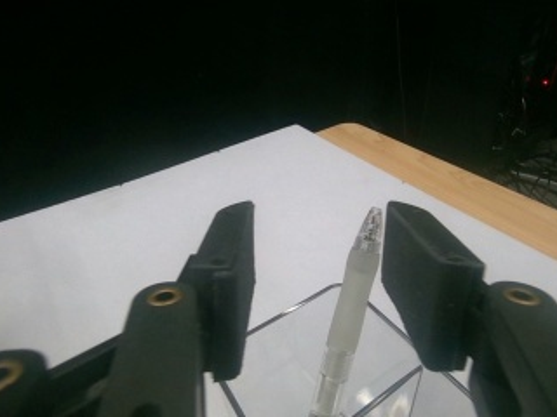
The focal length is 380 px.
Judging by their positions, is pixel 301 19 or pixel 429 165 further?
pixel 301 19

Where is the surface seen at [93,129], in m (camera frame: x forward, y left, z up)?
(0.618, 0.304, 0.130)

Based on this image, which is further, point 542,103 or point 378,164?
point 542,103

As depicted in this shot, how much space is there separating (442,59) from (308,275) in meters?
1.425

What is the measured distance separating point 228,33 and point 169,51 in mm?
144

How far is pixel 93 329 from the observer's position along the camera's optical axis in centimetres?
27.0

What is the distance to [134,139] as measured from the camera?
2.222ft

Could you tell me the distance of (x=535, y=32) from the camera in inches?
62.50

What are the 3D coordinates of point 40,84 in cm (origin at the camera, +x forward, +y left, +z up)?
(54.8, 34.6, 18.1)

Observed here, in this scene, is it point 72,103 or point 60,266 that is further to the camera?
point 72,103

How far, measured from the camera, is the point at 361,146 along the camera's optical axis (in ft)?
1.704

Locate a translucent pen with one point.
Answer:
(352, 317)

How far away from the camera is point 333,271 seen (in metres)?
0.303

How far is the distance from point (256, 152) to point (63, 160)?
33.4 cm

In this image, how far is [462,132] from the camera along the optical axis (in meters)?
1.542

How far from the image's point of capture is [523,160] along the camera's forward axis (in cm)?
178.5

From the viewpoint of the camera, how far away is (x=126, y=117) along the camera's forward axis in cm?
65.2

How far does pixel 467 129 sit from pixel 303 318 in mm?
1620
